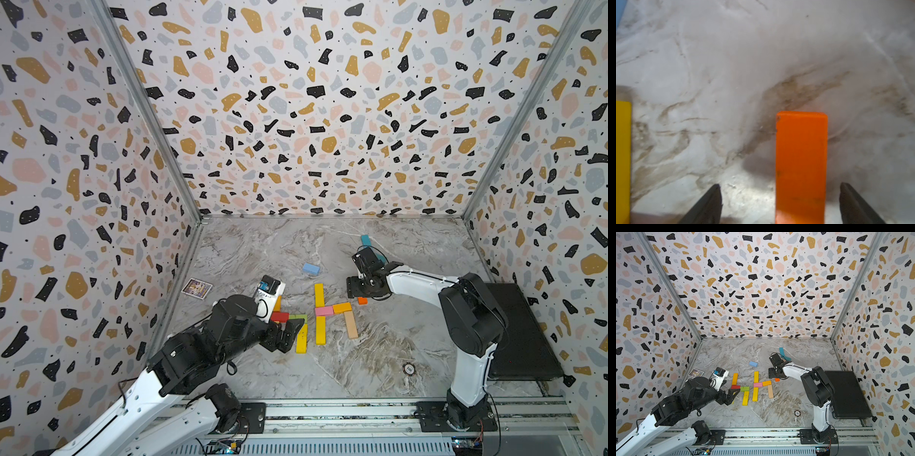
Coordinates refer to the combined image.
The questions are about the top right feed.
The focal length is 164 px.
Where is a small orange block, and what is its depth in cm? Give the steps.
Position in the image: (800, 156)
Edge pixels: (775, 178), (826, 179)
Size in the image = sqrt((826 - 775)^2 + (179 - 178)^2) = 51 px
True size: about 2.8 cm
Distance from the camera = focal length * true size / size in the image = 164 * 2.8 / 51 = 9.0 cm
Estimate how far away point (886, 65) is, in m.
0.097
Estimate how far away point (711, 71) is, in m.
0.113
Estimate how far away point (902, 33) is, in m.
0.095
